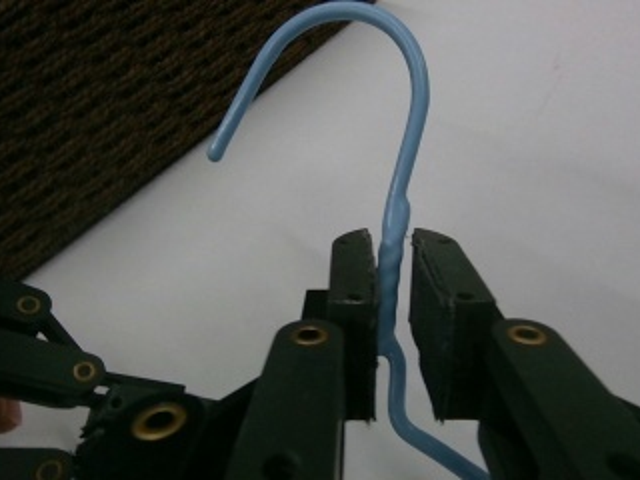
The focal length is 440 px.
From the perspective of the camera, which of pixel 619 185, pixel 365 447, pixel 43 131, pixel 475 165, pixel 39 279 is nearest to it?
pixel 365 447

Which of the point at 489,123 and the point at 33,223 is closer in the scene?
the point at 489,123

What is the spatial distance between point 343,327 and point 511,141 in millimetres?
186

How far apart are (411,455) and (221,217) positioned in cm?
16.4

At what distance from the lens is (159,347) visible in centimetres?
21.4

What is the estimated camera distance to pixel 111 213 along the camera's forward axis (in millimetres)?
292

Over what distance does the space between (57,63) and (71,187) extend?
68mm

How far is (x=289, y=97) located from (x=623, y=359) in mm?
253

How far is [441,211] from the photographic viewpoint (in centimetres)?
20.8

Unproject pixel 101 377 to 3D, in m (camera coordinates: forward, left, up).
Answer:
(0.104, 0.050, -0.032)

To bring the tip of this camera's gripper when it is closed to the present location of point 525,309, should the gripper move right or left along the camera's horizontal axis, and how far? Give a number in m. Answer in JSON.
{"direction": "right", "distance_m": 0.064}

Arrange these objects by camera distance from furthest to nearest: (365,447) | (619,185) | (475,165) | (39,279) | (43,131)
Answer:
(39,279) → (43,131) → (475,165) → (619,185) → (365,447)

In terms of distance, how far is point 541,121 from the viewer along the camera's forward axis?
0.222 m

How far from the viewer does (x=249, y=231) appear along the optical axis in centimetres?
24.2

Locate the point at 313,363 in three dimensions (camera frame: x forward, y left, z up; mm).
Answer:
(64, 1, -18)

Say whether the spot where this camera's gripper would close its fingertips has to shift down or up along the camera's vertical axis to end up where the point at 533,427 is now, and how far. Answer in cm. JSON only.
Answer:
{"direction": "down", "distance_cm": 1.7}

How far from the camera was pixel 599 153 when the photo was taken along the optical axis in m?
0.198

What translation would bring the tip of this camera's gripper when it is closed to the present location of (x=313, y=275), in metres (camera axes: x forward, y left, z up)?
(0.098, 0.020, -0.010)

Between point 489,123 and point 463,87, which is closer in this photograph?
point 489,123

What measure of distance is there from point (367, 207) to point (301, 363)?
0.547 ft

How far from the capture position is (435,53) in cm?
28.9

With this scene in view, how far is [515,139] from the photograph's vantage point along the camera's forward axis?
0.723 feet

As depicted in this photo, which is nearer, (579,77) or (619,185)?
(619,185)

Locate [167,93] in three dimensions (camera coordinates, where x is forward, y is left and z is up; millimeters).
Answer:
(276, 94, 91)

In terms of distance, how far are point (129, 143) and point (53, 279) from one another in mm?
93

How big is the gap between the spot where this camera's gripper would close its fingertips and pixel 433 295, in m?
0.030

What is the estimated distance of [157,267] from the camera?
0.248 m
